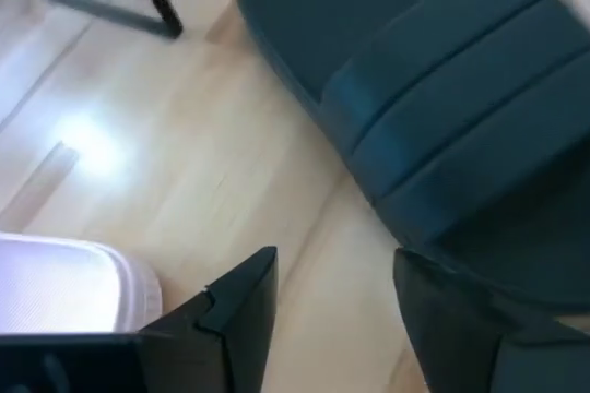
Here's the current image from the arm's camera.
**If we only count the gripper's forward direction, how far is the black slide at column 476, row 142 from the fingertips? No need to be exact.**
2 centimeters or so.

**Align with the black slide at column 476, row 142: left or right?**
right

